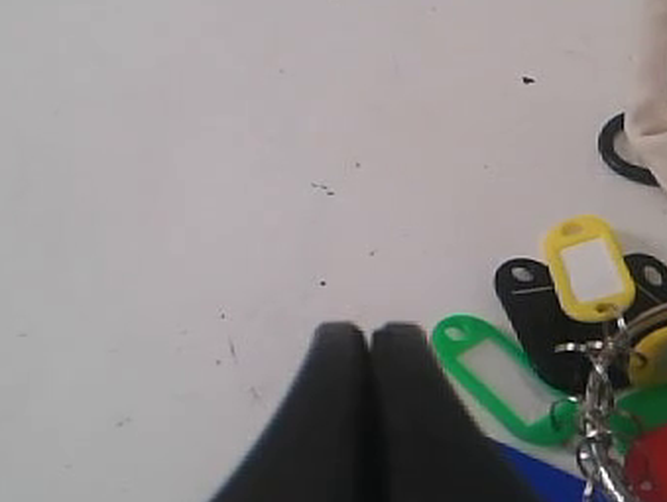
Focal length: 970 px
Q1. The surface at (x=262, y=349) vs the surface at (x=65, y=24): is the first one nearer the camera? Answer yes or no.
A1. yes

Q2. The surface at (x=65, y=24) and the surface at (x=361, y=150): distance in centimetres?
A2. about 14.1 centimetres

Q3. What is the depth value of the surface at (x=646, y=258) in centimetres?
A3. about 28.8 centimetres

